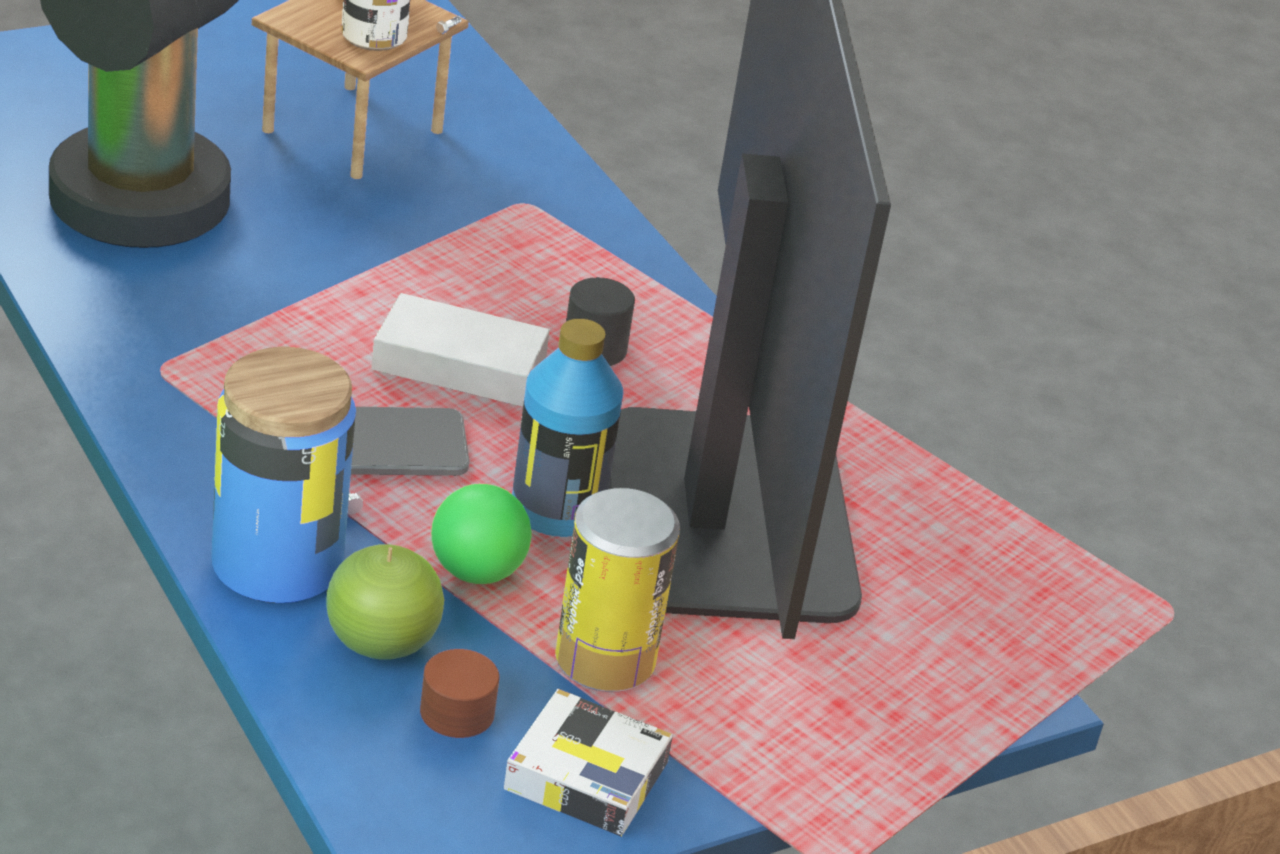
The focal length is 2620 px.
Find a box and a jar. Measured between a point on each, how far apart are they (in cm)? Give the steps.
Box: pixel (588, 762), depth ≈ 159.8 cm
Jar: pixel (282, 474), depth ≈ 164.4 cm
Gap across the image ≈ 26.1 cm
Depth gap = 164.4 - 159.8 = 4.6 cm
Total distance = sqrt(gap across the image^2 + depth gap^2) = sqrt(26.1^2 + 4.6^2) = 26.5 cm
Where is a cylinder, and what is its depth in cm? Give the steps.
Location: (605, 310)
Edges: (567, 315), (630, 325)
Span in pixels = sqrt((630 - 567)^2 + (325 - 315)^2) = 64 px
Real span ≈ 4.8 cm
Distance from the camera = focal length * real span / span in pixels = 2620 * 4.8 / 64 = 196.5 cm
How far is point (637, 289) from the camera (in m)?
2.060
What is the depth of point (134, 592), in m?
2.830
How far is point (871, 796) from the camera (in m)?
1.642
